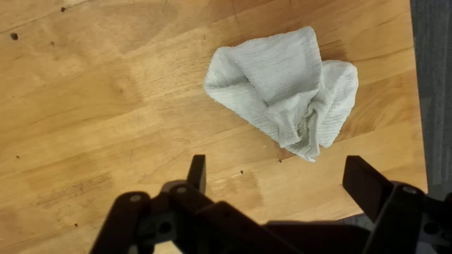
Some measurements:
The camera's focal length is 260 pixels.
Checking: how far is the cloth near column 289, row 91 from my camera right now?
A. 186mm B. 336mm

B. 336mm

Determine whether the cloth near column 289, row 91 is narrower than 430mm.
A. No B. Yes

B. Yes

